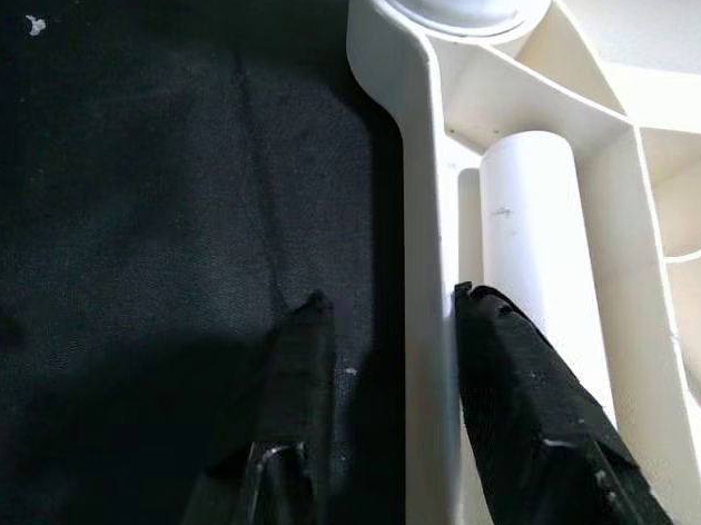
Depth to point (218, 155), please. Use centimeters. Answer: Approximately 13.3 centimeters
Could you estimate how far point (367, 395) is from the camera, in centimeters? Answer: Approximately 11.3 centimeters
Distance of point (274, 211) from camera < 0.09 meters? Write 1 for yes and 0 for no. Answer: 0
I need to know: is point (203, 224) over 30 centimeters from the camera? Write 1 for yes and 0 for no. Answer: 0
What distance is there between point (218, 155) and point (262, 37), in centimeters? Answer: Approximately 5.0 centimeters
